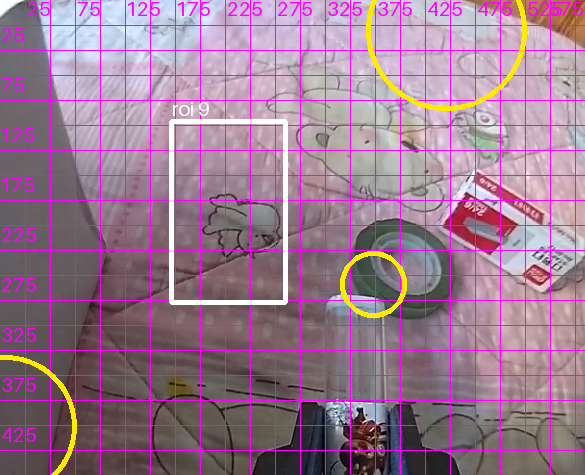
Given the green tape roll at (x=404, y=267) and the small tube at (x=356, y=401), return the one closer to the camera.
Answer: the small tube
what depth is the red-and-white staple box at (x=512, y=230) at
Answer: 7.2 in
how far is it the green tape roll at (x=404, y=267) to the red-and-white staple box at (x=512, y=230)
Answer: 2.2 in
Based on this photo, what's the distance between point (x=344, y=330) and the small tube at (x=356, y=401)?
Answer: 0.9 in
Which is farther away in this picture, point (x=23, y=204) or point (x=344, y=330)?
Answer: point (x=344, y=330)
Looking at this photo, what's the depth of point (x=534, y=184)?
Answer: 9.7 in
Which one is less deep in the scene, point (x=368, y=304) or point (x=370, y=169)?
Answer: point (x=368, y=304)
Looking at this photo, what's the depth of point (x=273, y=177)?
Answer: 8.4 in
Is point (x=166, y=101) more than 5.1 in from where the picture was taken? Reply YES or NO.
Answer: YES
